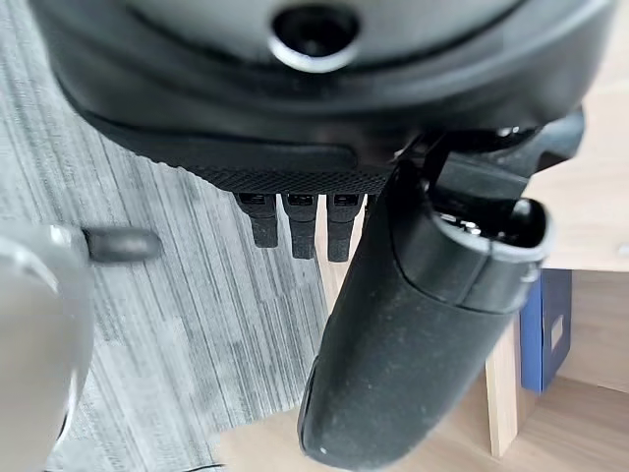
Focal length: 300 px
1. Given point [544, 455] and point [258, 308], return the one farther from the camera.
point [258, 308]
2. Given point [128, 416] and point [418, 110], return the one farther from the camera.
point [128, 416]
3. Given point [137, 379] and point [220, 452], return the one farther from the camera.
point [220, 452]
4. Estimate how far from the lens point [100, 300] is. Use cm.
Point [100, 300] sits about 53.4 cm away.
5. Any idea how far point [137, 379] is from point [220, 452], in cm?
Close to 26.6 cm.
